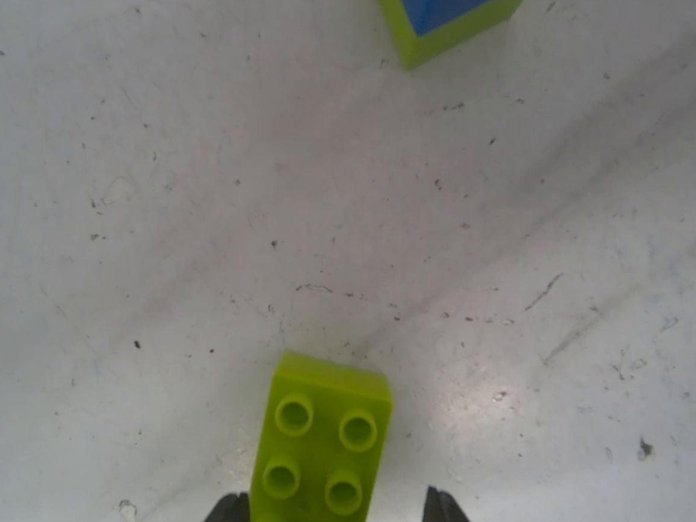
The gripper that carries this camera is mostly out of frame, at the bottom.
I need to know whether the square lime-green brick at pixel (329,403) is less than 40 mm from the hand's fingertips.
yep
